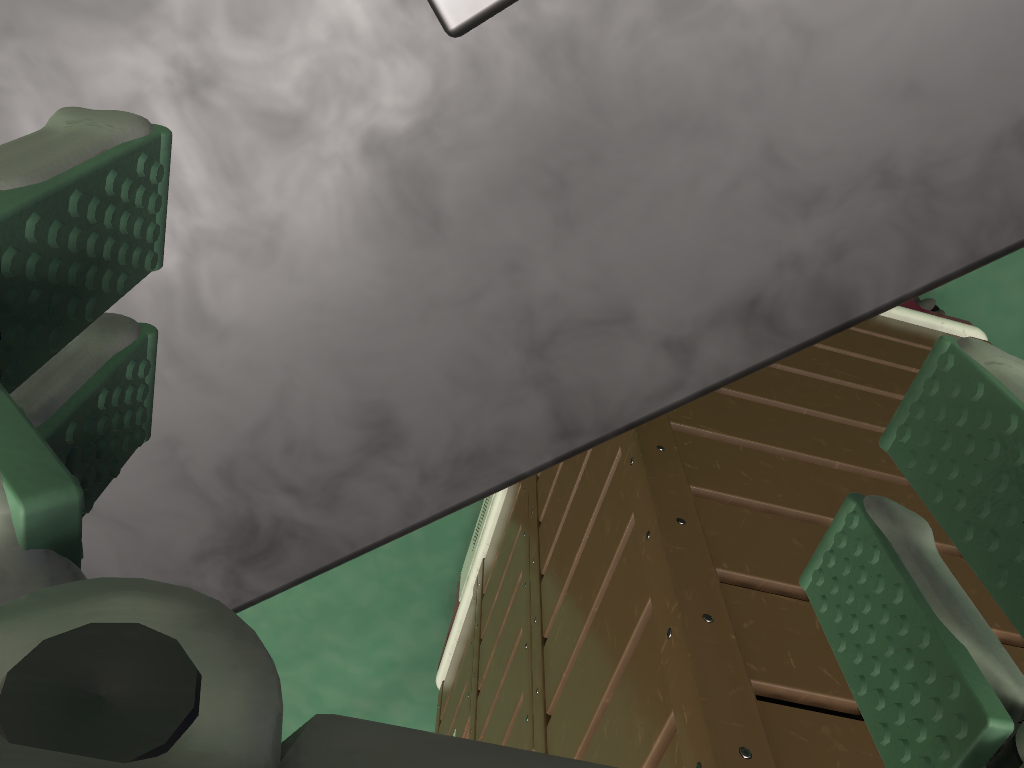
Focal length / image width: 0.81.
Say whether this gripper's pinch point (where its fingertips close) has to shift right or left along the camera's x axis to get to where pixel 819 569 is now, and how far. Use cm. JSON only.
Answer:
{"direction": "right", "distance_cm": 4.9}

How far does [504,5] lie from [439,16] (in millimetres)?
27

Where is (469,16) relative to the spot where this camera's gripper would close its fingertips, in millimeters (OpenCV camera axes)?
(-20, -151, 212)

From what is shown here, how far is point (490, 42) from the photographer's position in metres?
0.401

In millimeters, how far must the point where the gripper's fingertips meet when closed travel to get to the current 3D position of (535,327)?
347

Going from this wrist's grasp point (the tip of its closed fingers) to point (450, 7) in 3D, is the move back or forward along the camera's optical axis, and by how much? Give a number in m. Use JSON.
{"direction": "forward", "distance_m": 0.210}

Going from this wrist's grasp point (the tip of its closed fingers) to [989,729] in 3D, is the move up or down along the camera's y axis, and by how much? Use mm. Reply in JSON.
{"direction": "down", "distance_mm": 41}

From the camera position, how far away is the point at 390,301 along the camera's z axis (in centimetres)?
46.7

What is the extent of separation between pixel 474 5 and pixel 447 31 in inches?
0.61

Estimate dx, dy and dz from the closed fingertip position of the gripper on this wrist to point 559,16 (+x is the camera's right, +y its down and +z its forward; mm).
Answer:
(20, -175, 267)

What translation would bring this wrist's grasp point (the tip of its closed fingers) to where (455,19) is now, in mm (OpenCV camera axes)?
(-26, -150, 212)

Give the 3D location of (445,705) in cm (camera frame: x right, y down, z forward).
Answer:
(-9.5, 46.0, 118.8)

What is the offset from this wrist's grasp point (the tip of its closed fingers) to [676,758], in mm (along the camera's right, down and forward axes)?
(73, 173, 255)

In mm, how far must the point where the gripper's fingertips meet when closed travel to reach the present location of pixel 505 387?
365

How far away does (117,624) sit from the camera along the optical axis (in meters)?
0.040

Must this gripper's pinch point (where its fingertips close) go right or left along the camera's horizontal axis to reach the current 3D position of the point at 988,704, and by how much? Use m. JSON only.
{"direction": "right", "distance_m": 0.055}

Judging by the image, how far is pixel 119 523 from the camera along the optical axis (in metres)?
0.544

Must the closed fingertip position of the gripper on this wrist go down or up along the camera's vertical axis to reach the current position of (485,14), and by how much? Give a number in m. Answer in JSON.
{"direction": "up", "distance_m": 0.152}

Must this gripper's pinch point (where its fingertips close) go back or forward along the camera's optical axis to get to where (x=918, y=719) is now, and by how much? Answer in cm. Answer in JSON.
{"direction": "back", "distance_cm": 2.0}
